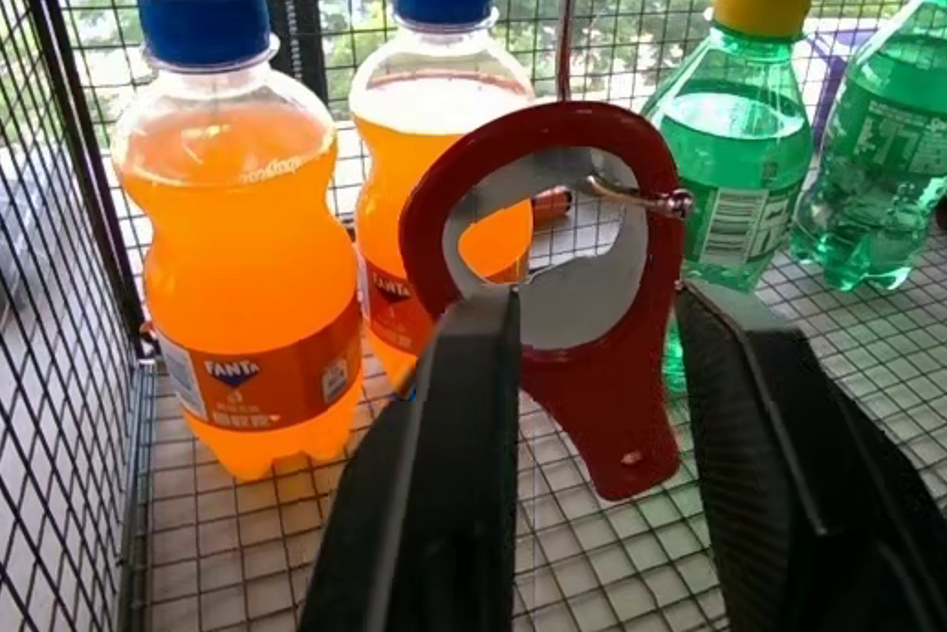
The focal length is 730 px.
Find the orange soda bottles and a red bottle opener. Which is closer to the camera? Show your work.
Orange soda bottles: at (239, 257), depth ≈ 19.7 cm
Red bottle opener: at (561, 283), depth ≈ 12.1 cm
Comparison: 12.1 < 19.7
Closer: red bottle opener
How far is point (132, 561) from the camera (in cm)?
21.9
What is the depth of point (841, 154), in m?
0.34
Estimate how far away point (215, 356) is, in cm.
21.2
